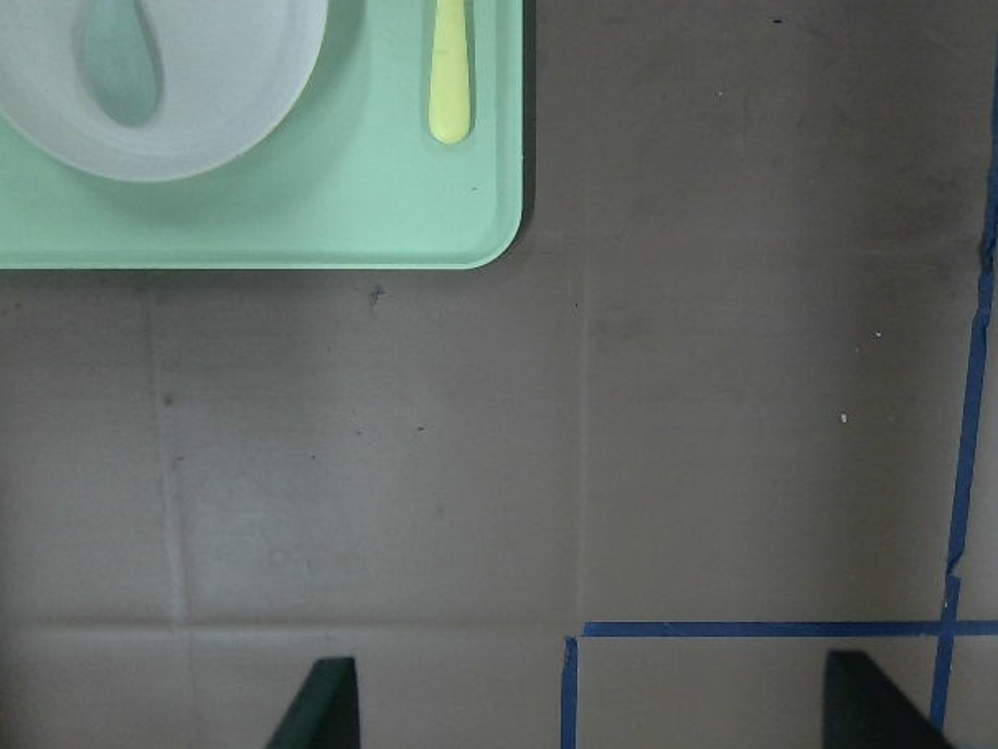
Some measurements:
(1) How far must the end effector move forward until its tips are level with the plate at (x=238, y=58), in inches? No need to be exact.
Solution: 11
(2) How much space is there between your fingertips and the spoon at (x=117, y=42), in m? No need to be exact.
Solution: 0.42
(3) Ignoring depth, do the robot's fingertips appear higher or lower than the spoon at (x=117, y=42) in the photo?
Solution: Lower
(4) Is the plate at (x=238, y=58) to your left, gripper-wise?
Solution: Yes
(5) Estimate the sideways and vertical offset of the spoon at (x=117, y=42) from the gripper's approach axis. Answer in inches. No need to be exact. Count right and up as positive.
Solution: -9, 9
